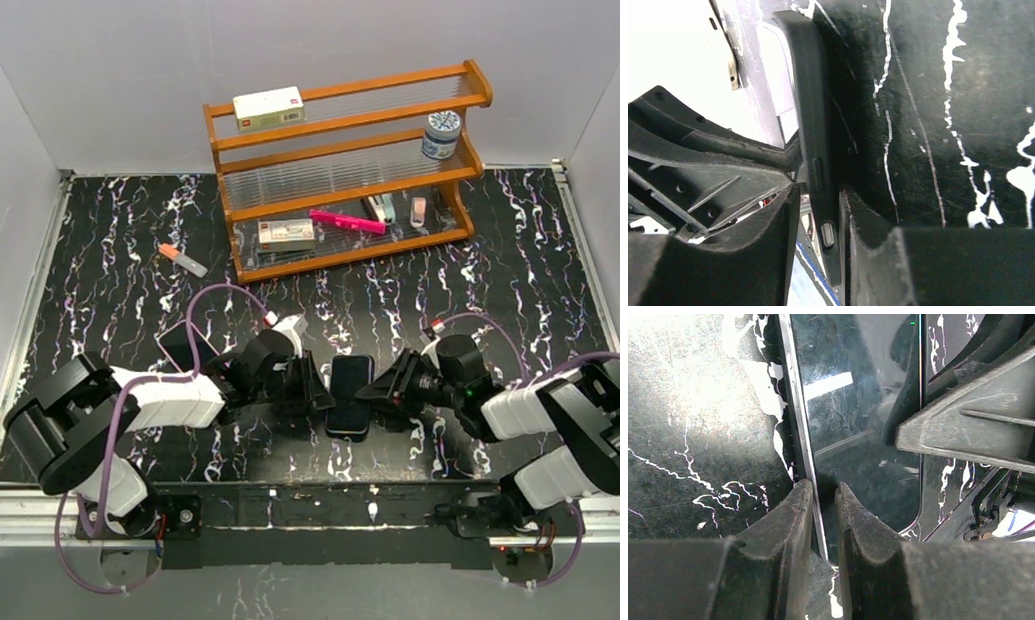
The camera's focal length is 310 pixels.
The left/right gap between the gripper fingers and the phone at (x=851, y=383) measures 1.3 cm right.
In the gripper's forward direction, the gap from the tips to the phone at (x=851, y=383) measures 3.4 cm.
